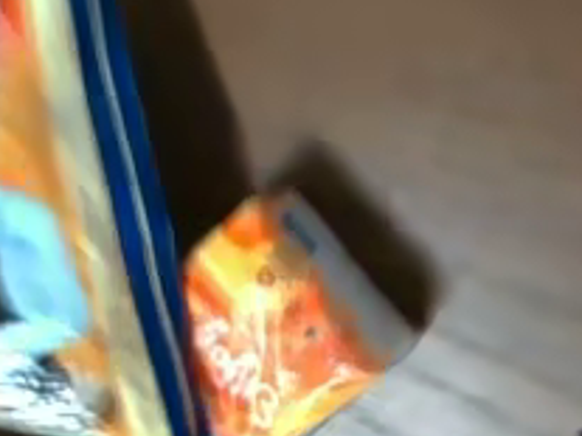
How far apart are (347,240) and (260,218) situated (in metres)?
0.028

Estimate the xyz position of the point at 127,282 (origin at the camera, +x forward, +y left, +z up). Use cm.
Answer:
(22.0, 4.0, -1.6)

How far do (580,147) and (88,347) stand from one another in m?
0.123

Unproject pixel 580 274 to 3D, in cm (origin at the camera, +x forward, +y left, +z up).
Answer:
(21.8, -6.6, -1.3)

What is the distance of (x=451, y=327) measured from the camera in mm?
233

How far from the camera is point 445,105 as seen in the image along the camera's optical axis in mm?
219

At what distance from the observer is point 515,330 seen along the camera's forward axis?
22.7 cm

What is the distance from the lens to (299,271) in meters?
0.219

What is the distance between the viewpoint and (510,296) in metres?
0.225

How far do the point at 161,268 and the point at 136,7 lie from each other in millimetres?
73

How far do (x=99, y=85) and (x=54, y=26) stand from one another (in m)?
0.018

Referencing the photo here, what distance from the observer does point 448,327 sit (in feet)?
0.765

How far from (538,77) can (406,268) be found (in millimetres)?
57

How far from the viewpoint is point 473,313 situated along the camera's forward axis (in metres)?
0.230

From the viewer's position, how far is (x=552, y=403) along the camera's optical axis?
0.228 m

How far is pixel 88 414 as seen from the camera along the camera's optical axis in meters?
0.223

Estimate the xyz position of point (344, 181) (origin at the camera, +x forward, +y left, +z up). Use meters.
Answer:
(0.233, -0.013, 0.009)

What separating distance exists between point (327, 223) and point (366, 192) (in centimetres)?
1.4
